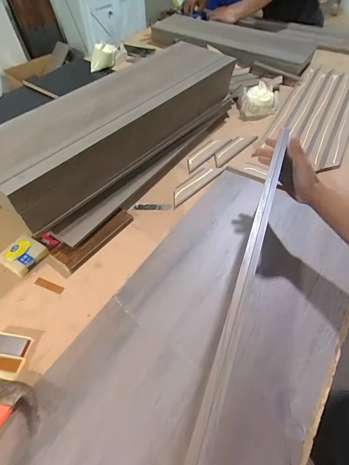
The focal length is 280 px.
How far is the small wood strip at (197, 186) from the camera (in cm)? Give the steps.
Edge pixels: (173, 207), (223, 168)
Physical size ≈ 16.6 cm
Size in pixels = √((223 − 173)² + (207 − 168)²) = 63 px
Depth = focal length × physical size ÷ size in pixels = 280 × 16.6 ÷ 63 = 73.8 cm
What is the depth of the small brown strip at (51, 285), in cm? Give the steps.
Edge pixels: (35, 280), (62, 291)
Physical size ≈ 5.9 cm
Size in pixels = √((62 − 35)² + (291 − 280)²) = 29 px
Depth = focal length × physical size ÷ size in pixels = 280 × 5.9 ÷ 29 = 57.0 cm
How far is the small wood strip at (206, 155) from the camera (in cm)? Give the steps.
Edge pixels: (188, 172), (231, 138)
Physical size ≈ 15.9 cm
Size in pixels = √((231 − 188)² + (172 − 138)²) = 55 px
Depth = focal length × physical size ÷ size in pixels = 280 × 15.9 ÷ 55 = 80.9 cm
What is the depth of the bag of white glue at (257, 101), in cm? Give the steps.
Edge pixels: (237, 102), (278, 102)
Physical size ≈ 13.4 cm
Size in pixels = 278 − 237 = 41 px
Depth = focal length × physical size ÷ size in pixels = 280 × 13.4 ÷ 41 = 91.5 cm
